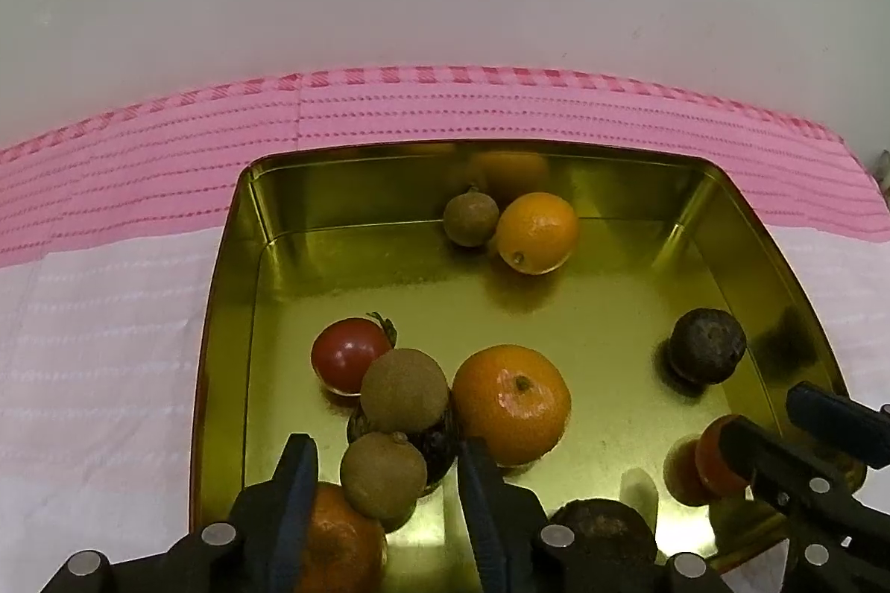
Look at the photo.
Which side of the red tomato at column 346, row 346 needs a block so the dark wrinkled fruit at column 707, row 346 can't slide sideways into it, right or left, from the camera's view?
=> right
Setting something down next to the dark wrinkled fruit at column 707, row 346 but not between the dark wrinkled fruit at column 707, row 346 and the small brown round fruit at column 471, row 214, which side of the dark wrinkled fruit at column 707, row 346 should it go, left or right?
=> right
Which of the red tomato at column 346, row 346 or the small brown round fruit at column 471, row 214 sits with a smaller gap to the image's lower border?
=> the red tomato
